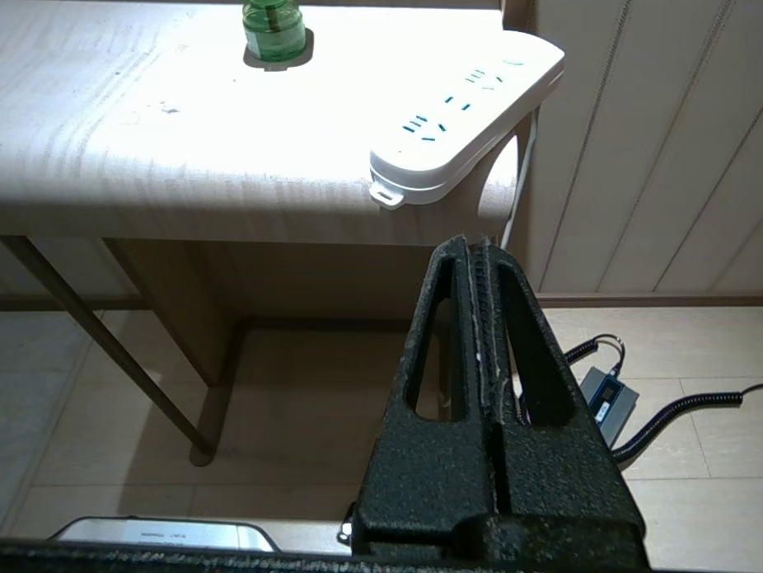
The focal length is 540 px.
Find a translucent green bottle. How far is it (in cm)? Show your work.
Position in the image: (273, 21)
Endpoints: (243, 21), (300, 12)
Size in the image = √((300 - 243)² + (21 - 12)²) = 58 px
Real size ≈ 4.2 cm
Depth = focal length × real size / size in the image = 540 × 4.2 / 58 = 39.1 cm
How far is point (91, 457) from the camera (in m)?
0.95
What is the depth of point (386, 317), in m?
1.11
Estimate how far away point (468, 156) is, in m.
0.31
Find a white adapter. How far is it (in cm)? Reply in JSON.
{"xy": [431, 147], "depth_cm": 29.5}
